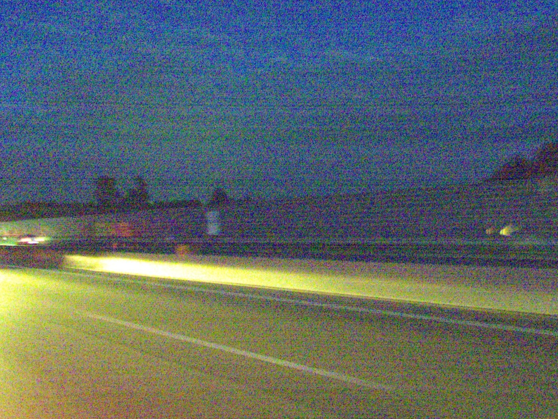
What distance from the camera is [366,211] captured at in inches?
1297

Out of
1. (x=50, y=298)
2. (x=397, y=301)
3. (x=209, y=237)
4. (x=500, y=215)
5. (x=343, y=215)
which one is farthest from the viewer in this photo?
(x=209, y=237)

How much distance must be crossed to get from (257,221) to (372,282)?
31.7 meters

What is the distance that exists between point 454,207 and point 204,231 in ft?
87.5

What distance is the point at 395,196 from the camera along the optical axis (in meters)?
31.4

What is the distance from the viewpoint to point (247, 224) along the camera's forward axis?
4243 cm

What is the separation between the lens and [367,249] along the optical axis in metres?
31.3

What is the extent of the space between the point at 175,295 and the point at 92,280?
20.0ft

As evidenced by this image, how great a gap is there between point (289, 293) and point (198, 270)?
4270mm

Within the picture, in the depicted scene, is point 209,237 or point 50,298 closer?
point 50,298

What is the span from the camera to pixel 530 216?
25.2 metres

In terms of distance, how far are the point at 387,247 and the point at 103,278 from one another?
743 inches

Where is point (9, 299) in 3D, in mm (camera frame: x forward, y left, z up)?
(11502, 6686, -2185)

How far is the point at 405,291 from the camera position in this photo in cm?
938

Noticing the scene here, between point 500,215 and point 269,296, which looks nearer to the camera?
point 269,296

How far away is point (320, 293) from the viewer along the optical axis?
1087 centimetres

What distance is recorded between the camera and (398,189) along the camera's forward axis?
3114cm

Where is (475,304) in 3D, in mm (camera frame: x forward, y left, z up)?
(8255, -3680, -1720)

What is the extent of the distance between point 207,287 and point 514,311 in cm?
856

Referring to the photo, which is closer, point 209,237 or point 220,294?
point 220,294

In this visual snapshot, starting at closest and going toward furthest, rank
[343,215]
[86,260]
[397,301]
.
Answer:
[397,301] < [86,260] < [343,215]

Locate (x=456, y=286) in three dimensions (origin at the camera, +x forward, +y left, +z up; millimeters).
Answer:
(8624, -3472, -1460)

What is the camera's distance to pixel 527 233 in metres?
25.3
